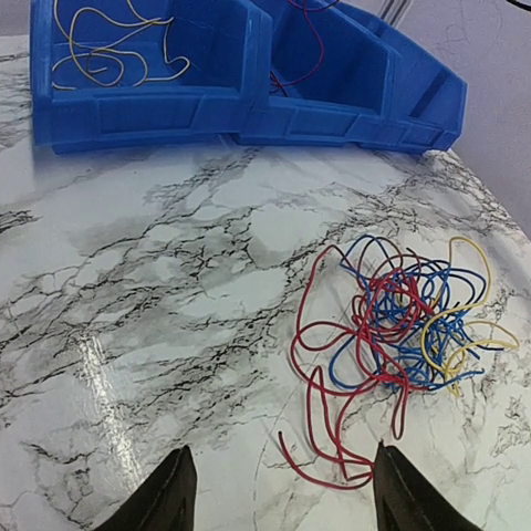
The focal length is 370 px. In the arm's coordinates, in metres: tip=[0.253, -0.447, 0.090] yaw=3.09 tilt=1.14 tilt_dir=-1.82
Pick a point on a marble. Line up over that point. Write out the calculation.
Marble: at (111, 295)
Where the gripper would land: (218, 488)
Offset right in the picture ≈ -0.067 m
Offset up in the picture ≈ 0.091 m
Picture right, in the arm's axes = (cos(yaw), sin(yaw)) = (cos(3.09), sin(3.09)) = (-0.999, 0.052)
Picture up, in the arm's axes = (-sin(yaw), cos(yaw)) = (-0.052, -0.999)
Move = offset right * picture right + offset up * picture up = -0.067 * (-0.999, 0.052) + 0.091 * (-0.052, -0.999) = (0.062, -0.094) m
New position = tip + move = (0.253, -0.447) + (0.062, -0.094) = (0.315, -0.541) m
Distance to move = sqrt(0.062^2 + (-0.094)^2) = 0.113 m
Lined up already (within 0.02 m)? 0.113 >= 0.02, so no
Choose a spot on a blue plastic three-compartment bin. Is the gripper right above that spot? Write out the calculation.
Blue plastic three-compartment bin: at (378, 93)
Where the gripper would land: (218, 488)
Offset right in the picture ≈ 0.102 m
Offset up in the picture ≈ 0.318 m
Picture right, in the arm's axes = (cos(yaw), sin(yaw)) = (cos(3.09), sin(3.09)) = (-0.999, 0.052)
Picture up, in the arm's axes = (-sin(yaw), cos(yaw)) = (-0.052, -0.999)
Move = offset right * picture right + offset up * picture up = 0.102 * (-0.999, 0.052) + 0.318 * (-0.052, -0.999) = (-0.118, -0.312) m
New position = tip + move = (0.253, -0.447) + (-0.118, -0.312) = (0.135, -0.759) m
Distance to move = sqrt((-0.118)^2 + (-0.312)^2) = 0.334 m
Lined up (within 0.02 m)? 0.334 >= 0.02, so no
